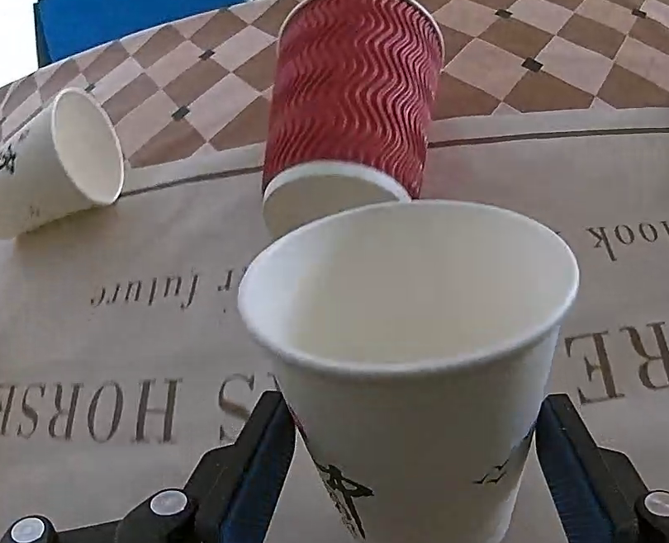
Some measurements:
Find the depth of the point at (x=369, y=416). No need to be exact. ~8 cm
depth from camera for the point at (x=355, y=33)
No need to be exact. ~21 cm
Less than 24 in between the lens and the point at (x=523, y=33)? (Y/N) Y
